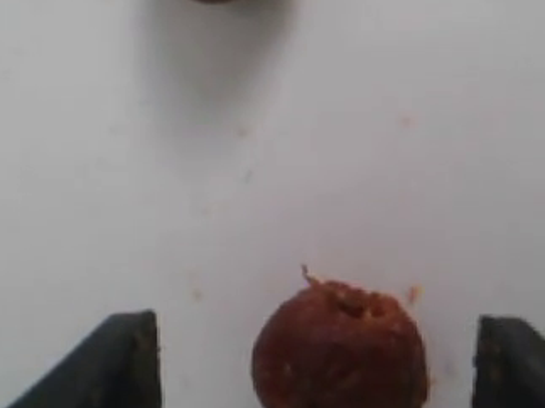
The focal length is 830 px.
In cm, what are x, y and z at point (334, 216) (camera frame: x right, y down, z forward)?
(1.1, 0.2, 14.2)

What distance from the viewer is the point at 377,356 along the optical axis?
124 millimetres

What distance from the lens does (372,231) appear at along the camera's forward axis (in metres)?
0.141

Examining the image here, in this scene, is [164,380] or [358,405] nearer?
[358,405]

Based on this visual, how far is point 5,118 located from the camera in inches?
6.01

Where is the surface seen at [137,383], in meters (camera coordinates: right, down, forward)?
(-0.017, 0.023, 0.108)

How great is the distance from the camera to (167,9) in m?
0.142

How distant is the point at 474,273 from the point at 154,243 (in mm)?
56

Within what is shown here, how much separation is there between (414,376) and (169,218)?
0.051m

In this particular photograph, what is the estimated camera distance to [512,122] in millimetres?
133

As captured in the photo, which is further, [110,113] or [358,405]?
[110,113]

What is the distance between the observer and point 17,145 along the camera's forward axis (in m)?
0.153

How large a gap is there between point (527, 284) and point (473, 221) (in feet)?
0.044

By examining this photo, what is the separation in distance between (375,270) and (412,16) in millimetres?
43

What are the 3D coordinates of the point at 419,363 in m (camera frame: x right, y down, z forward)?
(0.023, 0.025, 0.130)

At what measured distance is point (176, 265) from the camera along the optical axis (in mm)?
150

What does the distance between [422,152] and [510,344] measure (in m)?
0.041

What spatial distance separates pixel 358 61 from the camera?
5.37 inches

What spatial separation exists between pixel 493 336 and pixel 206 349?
0.197ft

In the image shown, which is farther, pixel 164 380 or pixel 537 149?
pixel 164 380

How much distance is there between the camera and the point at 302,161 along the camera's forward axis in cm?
14.2
